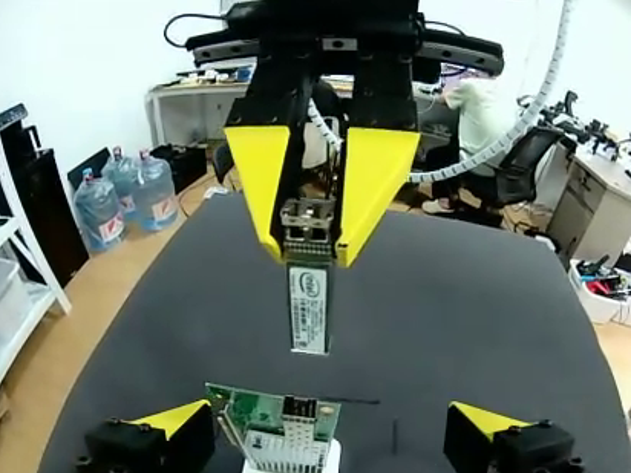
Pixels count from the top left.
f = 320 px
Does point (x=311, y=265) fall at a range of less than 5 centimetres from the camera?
No

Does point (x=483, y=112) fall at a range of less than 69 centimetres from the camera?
No

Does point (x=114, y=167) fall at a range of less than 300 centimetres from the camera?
Yes

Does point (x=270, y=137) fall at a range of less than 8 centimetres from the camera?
No

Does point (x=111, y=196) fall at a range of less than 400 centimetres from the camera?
Yes

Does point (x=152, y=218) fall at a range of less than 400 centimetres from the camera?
Yes

